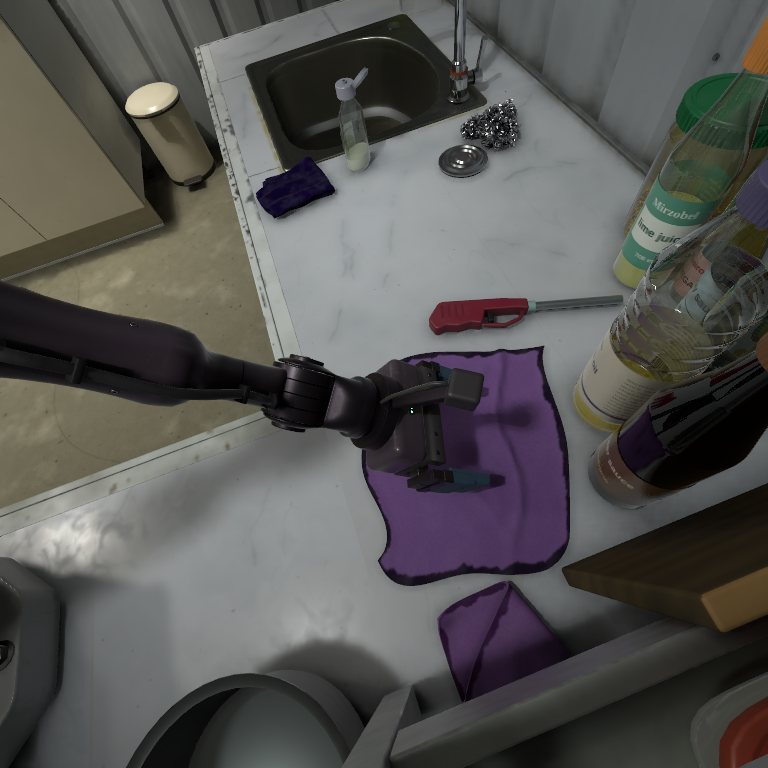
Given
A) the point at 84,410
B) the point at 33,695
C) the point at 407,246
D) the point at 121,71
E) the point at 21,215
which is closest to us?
the point at 33,695

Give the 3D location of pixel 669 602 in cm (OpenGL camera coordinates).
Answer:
(15.9, -12.2, -22.5)

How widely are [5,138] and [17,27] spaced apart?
0.357m

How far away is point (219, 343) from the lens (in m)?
1.589

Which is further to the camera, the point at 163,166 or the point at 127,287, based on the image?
the point at 163,166

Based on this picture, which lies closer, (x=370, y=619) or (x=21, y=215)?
(x=370, y=619)

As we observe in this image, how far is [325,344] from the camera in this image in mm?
562

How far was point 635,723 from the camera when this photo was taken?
0.217m

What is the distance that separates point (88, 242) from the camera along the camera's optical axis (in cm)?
192.1

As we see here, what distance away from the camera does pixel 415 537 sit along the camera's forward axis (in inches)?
16.86

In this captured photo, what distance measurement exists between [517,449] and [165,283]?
181.1 cm

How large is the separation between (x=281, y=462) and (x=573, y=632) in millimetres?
348

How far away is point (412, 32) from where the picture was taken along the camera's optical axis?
3.094 feet

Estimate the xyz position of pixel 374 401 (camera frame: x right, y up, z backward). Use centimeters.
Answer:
(-0.8, -1.5, -33.6)

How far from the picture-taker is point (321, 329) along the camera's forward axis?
1.886ft

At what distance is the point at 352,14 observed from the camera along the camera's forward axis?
3.375 ft

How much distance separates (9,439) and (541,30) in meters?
2.046

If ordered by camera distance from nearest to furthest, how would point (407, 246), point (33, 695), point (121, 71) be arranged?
point (33, 695), point (407, 246), point (121, 71)

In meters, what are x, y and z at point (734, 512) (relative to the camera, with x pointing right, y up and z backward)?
(0.293, -0.107, -0.338)

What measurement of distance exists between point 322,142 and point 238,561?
3.438ft

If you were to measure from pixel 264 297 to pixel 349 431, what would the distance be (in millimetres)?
364

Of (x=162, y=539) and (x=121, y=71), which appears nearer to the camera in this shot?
(x=162, y=539)

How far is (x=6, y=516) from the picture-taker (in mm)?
502
